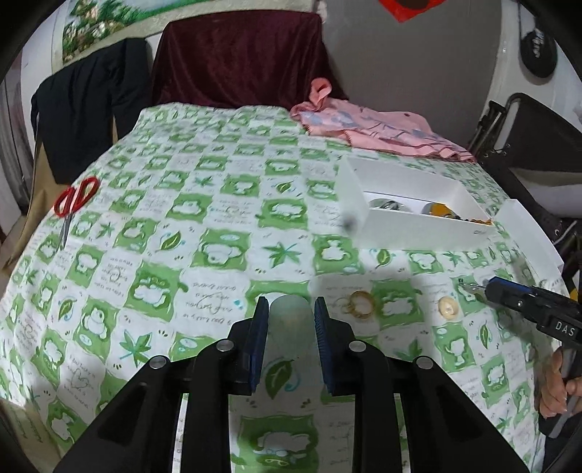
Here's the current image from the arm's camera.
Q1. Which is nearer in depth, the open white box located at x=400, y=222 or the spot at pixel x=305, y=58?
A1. the open white box located at x=400, y=222

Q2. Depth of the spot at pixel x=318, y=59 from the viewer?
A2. 38.5 cm

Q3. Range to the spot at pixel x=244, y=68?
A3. 40.5 cm

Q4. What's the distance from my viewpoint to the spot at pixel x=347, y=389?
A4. 6.0 cm

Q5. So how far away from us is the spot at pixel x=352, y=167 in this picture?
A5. 23.3 cm

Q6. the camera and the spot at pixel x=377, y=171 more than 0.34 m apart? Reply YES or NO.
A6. NO

